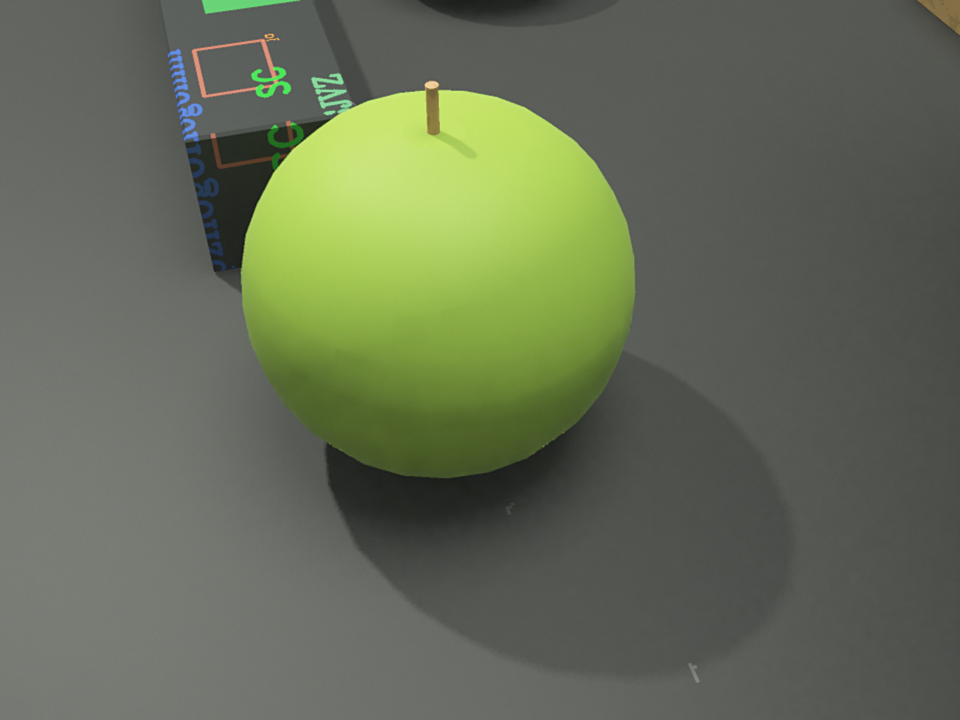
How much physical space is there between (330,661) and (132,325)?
0.375ft

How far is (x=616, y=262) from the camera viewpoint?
0.722ft

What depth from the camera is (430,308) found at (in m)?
0.200

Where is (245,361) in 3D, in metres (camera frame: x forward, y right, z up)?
(0.280, -0.059, 0.000)

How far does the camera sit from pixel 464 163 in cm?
20.8

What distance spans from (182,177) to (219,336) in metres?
0.073

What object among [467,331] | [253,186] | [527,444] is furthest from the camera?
[253,186]

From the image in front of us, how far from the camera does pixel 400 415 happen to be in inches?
8.27

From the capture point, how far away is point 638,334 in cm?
28.6

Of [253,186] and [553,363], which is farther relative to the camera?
[253,186]

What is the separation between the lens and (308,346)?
0.689 ft

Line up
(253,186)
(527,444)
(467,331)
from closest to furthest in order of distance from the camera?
(467,331), (527,444), (253,186)

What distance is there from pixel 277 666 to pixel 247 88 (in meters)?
0.149

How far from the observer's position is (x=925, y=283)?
0.982 ft

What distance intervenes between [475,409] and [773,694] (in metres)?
0.080

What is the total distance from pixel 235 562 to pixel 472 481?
0.179 feet

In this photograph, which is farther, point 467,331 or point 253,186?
point 253,186

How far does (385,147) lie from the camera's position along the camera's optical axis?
212 millimetres

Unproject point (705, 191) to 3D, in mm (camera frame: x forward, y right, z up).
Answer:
(329, 66, 50)

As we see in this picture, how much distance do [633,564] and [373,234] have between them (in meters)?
0.090

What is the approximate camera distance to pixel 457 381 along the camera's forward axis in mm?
206

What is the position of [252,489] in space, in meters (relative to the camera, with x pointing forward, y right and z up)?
(0.251, -0.051, -0.029)
